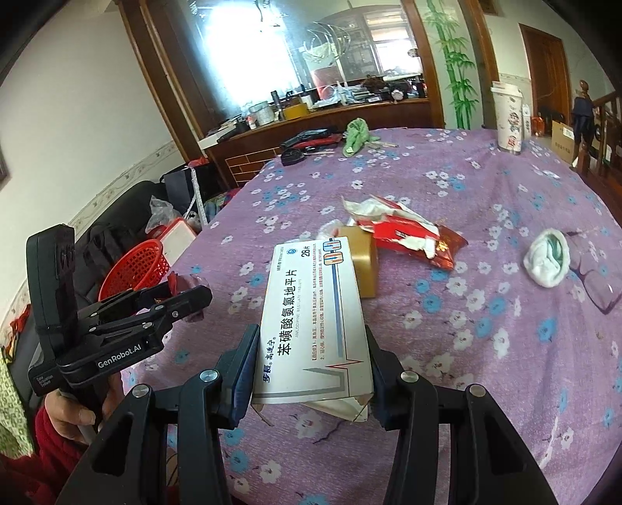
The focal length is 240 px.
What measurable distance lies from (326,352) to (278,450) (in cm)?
13.5

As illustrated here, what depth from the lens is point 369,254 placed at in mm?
204

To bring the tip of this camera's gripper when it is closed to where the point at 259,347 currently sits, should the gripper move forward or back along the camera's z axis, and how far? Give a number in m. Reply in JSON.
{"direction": "back", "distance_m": 0.027}

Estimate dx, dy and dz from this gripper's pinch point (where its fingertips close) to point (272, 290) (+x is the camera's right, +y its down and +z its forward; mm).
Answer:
(-20, -24, 1)

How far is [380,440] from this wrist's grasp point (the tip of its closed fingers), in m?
0.110

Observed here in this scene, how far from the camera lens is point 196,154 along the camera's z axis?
1.391m

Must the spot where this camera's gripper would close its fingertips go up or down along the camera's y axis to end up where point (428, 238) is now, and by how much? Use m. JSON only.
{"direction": "up", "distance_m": 0.067}

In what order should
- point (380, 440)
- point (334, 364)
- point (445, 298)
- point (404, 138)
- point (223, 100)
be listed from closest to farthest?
point (334, 364) < point (380, 440) < point (445, 298) < point (404, 138) < point (223, 100)

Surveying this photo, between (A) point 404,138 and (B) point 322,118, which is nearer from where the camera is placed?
(A) point 404,138

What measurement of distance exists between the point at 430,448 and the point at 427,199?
1.223 ft

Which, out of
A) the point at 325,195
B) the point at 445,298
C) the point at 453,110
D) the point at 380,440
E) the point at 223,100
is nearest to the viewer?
the point at 380,440

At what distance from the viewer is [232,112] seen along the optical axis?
1152mm

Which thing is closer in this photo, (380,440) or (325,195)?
(380,440)

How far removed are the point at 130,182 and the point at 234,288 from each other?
1.530 meters

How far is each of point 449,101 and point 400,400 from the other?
1110mm

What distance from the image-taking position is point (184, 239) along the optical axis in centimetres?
94.5

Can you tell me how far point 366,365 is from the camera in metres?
0.087

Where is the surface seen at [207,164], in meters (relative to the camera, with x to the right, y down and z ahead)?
(-0.578, -0.605, 1.211)

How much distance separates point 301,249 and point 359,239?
0.284ft

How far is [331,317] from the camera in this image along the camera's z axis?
4.27 inches

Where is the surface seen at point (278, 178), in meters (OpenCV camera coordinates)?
(-0.070, -0.227, 0.574)

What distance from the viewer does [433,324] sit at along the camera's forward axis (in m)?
0.198

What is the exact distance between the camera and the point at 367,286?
0.221 metres

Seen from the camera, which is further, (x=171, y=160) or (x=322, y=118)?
(x=171, y=160)

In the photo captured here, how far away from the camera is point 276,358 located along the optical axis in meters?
0.097

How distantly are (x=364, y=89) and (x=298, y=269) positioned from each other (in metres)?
0.928

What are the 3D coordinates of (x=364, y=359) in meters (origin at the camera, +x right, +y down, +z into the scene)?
(0.023, 0.037, 0.090)
